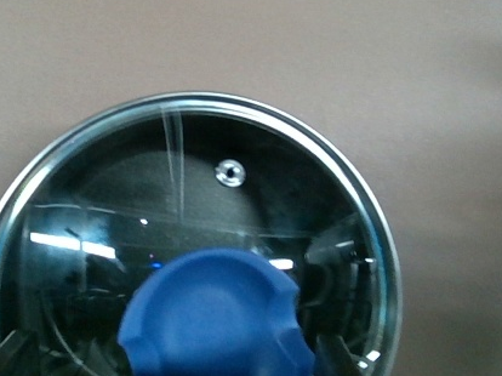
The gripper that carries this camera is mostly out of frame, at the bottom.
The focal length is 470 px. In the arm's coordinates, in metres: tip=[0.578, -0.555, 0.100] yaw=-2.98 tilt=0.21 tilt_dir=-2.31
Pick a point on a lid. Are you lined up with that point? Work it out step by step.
Lid: at (180, 189)
Where the gripper would land: (178, 361)
Offset right in the picture ≈ 0.009 m
Offset up in the picture ≈ 0.062 m
Picture right, in the arm's axes = (cos(yaw), sin(yaw)) = (cos(-2.98), sin(-2.98)) = (-0.987, -0.161)
Picture up, in the arm's axes = (-sin(yaw), cos(yaw)) = (0.161, -0.987)
Move = offset right × picture right + offset up × picture up = 0.009 × (-0.987, -0.161) + 0.062 × (0.161, -0.987) = (0.001, -0.063) m
New position = tip + move = (0.578, -0.555) + (0.001, -0.063) = (0.579, -0.618) m
Distance to move = √(0.001² + (-0.063)²) = 0.063 m
Lined up (within 0.02 m)? 0.063 ≥ 0.02, so no
